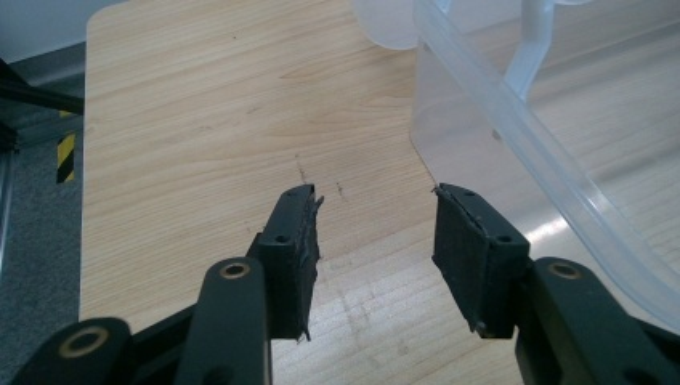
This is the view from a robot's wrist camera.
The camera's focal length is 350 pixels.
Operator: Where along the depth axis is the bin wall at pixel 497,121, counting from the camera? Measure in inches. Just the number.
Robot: 5.1
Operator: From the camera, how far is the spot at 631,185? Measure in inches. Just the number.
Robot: 8.4
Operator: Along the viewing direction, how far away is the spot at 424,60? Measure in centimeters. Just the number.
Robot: 18.7
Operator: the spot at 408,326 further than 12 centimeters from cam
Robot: yes
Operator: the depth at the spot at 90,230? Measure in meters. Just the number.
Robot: 0.228
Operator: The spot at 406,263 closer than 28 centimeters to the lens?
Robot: yes
